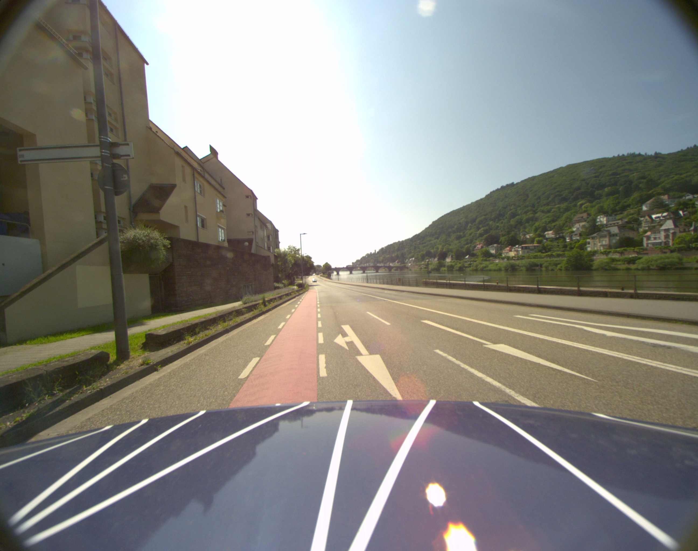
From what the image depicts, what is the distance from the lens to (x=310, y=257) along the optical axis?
66.4 m

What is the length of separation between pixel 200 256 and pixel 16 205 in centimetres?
711

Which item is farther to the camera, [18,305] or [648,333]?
[648,333]

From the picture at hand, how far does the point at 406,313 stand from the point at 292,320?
503 centimetres

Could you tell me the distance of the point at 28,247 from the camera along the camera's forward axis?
23.0 feet

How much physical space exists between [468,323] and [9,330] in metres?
12.3

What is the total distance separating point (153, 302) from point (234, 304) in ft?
15.8

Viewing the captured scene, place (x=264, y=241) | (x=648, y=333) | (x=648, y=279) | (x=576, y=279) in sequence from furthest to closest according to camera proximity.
(x=264, y=241)
(x=576, y=279)
(x=648, y=279)
(x=648, y=333)

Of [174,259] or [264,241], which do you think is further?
[264,241]

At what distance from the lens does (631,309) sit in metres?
9.22

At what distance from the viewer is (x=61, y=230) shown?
795 cm

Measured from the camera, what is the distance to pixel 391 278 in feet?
118

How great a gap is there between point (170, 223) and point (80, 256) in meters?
7.57

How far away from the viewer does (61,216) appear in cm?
796

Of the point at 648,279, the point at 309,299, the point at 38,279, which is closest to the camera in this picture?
the point at 38,279

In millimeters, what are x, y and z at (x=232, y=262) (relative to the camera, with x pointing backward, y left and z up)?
(-17967, 8616, 1178)

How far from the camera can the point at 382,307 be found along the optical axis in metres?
13.7

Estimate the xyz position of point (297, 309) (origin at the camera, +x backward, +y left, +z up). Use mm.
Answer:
(-13572, 2910, -1726)

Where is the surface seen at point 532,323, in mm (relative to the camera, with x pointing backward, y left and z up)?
(-8385, -6231, -1550)

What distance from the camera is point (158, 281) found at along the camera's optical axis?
1153 cm

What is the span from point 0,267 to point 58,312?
1.61m

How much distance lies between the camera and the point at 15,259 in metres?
6.66
